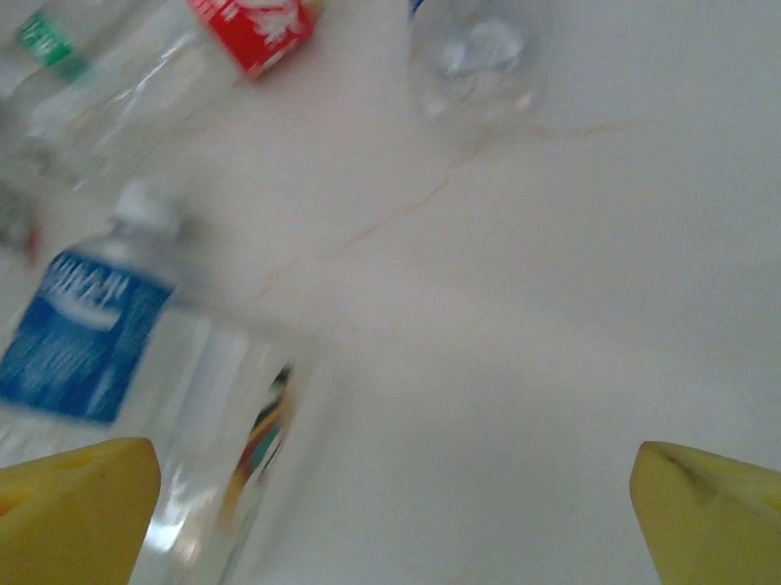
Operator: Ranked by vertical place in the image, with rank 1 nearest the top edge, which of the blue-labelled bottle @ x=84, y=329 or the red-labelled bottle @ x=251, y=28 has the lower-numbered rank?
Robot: the red-labelled bottle
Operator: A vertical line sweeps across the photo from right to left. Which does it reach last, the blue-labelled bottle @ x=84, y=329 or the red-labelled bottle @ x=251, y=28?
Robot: the blue-labelled bottle
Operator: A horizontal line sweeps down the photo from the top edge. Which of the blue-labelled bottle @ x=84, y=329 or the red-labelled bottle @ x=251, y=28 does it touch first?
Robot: the red-labelled bottle
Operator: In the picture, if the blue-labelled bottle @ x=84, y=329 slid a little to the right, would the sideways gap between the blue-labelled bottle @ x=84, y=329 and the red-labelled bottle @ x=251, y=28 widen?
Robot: no
